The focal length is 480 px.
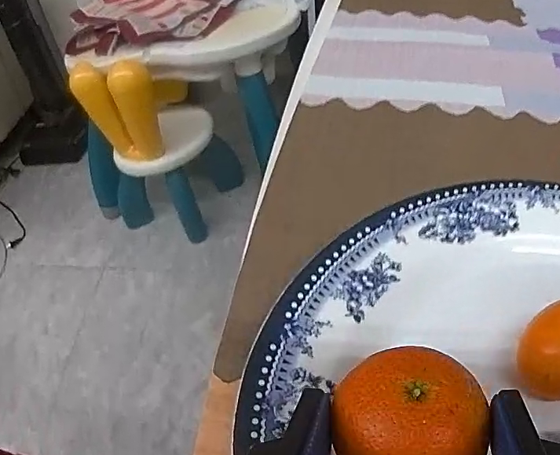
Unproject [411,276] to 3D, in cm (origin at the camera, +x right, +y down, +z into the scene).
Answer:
(4.8, 1.8, 17.2)

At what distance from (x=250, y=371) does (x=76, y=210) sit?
1449mm

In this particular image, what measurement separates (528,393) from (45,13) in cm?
192.1

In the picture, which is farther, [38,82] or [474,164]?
[38,82]

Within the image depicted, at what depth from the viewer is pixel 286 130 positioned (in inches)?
10.28

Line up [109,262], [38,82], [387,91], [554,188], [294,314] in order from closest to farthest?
1. [294,314]
2. [554,188]
3. [387,91]
4. [109,262]
5. [38,82]

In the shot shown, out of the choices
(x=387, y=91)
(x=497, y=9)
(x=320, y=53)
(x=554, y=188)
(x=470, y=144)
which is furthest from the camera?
(x=497, y=9)

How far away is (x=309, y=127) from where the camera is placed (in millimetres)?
261

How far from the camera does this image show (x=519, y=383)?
14.0 cm

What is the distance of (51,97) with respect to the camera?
1.590 metres

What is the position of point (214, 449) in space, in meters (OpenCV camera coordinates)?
(-0.024, 0.068, 0.141)

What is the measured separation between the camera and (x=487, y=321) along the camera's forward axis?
6.20 inches

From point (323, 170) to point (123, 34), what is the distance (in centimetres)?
94.3

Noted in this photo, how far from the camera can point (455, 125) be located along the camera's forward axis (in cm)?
25.0

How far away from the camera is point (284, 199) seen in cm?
22.2

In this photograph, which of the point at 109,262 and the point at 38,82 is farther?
the point at 38,82

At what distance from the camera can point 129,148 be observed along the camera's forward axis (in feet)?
3.641

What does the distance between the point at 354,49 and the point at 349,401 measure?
0.276 meters

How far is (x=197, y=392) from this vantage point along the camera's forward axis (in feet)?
3.158

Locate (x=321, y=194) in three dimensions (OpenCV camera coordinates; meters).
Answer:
(0.019, -0.015, 0.222)

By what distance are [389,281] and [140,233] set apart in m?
1.222

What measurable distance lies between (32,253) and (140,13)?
752 millimetres
